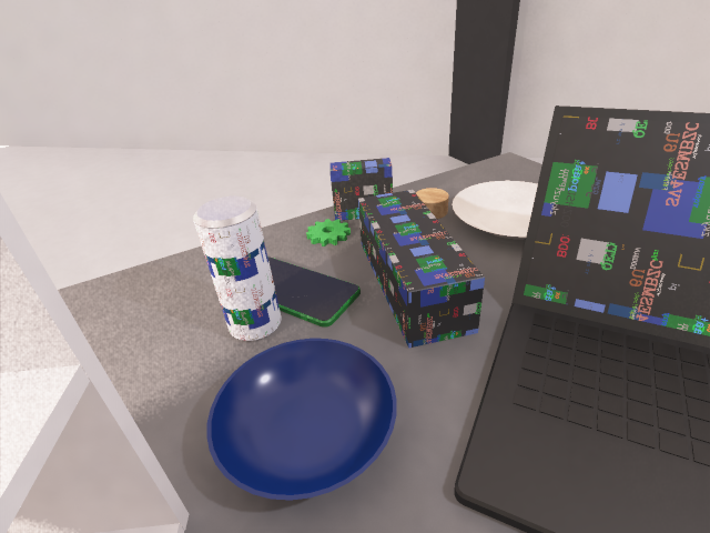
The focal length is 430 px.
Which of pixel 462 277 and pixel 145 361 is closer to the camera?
pixel 462 277

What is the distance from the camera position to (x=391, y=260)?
40.4 centimetres

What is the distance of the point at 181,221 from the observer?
237.8 centimetres

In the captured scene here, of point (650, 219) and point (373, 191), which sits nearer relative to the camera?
point (650, 219)

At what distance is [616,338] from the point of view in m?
0.375

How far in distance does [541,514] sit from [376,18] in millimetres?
2776

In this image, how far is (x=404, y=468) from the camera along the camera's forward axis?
0.306 metres

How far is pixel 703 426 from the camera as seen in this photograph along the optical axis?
0.988 ft

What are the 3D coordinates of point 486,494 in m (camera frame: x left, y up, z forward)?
(-0.084, -0.145, 0.275)

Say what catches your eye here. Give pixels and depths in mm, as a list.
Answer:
- bowl (302, 419): 340 mm
- plate (497, 207): 603 mm
- phone (311, 293): 465 mm
- box (419, 269): 387 mm

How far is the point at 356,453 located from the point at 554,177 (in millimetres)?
300

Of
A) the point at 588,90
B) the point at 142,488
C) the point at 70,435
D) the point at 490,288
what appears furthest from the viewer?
the point at 588,90

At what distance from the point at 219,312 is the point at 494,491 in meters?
0.314

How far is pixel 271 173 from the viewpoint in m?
2.852

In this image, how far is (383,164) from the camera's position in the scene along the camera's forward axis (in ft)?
1.875

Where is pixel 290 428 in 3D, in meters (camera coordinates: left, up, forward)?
(0.050, -0.125, 0.335)

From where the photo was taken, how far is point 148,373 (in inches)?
15.65

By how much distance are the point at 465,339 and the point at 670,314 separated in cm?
17.2
